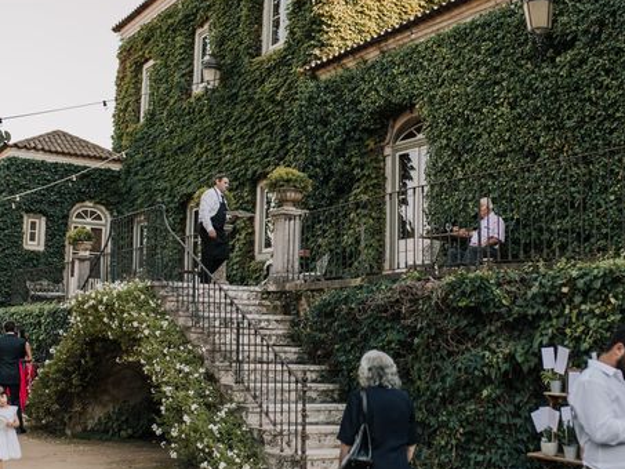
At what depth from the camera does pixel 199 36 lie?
2122 centimetres

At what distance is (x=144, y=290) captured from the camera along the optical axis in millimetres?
11966

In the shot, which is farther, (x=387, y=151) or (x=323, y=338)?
(x=387, y=151)

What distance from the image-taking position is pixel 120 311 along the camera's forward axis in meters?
12.0

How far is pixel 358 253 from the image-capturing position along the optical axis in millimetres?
14732

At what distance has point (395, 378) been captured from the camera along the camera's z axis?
5.56 m

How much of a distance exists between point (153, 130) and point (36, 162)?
4278 mm

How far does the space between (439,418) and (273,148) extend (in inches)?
382

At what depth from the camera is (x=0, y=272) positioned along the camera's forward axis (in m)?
23.7

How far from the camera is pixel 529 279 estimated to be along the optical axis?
8.04m

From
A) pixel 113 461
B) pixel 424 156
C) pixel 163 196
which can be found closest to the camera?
pixel 113 461

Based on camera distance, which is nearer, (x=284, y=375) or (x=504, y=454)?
(x=504, y=454)

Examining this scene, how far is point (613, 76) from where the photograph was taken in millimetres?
10836

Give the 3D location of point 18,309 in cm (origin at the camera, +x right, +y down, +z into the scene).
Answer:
(-711, 182, 2009)

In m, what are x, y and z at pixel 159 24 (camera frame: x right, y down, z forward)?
(-4.21, -5.79, 22.90)

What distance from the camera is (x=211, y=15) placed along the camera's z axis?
20.3 meters

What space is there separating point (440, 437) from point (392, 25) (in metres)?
10.4

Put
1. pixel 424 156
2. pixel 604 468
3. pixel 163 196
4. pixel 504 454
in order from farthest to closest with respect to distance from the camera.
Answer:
pixel 163 196, pixel 424 156, pixel 504 454, pixel 604 468

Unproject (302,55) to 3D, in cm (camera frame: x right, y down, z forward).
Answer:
(-19, -362, 1683)

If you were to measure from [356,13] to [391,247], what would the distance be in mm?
5334

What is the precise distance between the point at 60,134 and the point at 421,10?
13982mm

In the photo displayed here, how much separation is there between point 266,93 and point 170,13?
6063 millimetres

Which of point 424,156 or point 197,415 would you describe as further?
point 424,156
